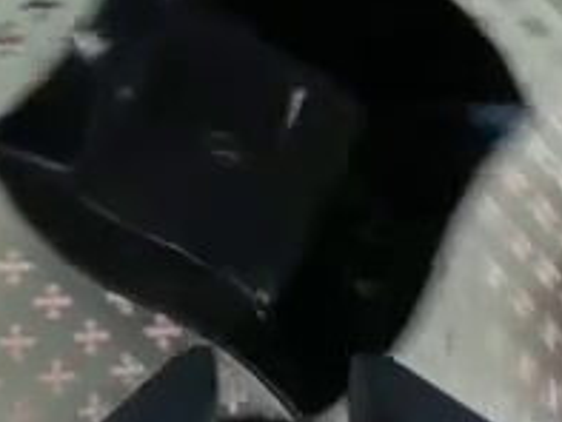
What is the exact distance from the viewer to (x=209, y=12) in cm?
20.3

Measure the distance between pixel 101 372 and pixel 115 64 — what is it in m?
0.07

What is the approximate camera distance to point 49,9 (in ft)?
0.66

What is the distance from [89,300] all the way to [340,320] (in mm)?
57

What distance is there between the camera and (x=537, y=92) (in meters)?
0.25

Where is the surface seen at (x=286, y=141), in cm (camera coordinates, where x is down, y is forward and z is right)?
(-1.5, 20.1, 0.1)

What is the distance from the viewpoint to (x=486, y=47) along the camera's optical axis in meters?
0.20

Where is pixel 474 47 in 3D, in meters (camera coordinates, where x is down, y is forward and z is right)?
(-0.034, 0.196, 0.040)

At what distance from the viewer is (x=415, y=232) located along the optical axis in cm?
18.7

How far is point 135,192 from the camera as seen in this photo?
0.18 meters

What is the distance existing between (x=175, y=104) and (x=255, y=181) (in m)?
0.02

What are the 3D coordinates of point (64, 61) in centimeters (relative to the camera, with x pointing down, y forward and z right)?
(-3.2, 19.7, -4.7)

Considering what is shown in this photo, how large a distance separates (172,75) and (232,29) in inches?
0.69

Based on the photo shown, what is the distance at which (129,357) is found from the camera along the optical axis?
0.20 metres

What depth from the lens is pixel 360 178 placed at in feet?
0.65

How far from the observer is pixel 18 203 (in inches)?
7.50
